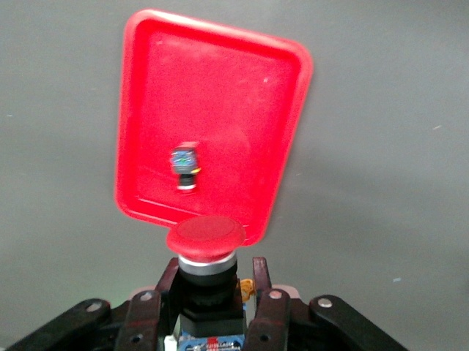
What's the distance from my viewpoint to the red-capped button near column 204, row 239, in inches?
5.3in

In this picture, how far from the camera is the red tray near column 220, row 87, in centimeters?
43.0cm

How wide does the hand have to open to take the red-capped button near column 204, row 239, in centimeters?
3.8cm

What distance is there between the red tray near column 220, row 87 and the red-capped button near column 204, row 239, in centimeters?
33.9cm

